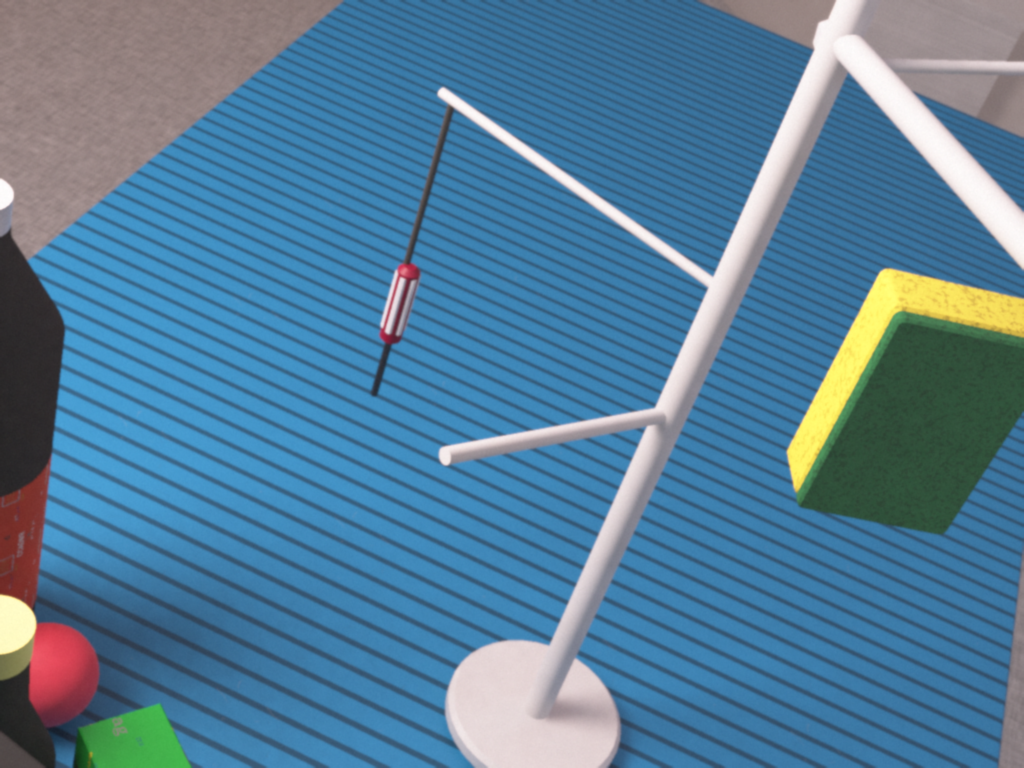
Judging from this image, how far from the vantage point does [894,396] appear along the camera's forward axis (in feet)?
1.731

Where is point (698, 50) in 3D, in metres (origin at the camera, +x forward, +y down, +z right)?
(1.720, -0.376, 0.210)

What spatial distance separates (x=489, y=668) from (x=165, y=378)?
12.78 inches

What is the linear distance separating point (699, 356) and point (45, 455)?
33.4 centimetres

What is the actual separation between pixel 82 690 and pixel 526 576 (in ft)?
1.055

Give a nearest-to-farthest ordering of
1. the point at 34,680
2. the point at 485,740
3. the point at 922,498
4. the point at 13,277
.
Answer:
the point at 922,498 → the point at 13,277 → the point at 34,680 → the point at 485,740

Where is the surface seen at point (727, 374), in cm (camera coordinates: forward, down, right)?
(127.2, -0.8, 17.9)

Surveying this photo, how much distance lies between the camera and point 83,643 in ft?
2.748

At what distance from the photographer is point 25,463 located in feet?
2.490

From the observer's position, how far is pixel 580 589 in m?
0.859

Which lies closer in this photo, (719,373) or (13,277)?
(13,277)

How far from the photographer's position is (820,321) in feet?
4.495

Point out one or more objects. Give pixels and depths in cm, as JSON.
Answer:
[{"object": "ball", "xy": [61, 673], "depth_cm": 81.8}]

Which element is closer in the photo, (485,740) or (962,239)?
(485,740)

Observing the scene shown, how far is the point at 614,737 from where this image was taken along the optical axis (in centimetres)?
93.4

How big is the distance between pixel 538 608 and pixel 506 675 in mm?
78

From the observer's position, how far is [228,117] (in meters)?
1.359

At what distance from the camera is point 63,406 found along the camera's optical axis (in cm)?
103.8
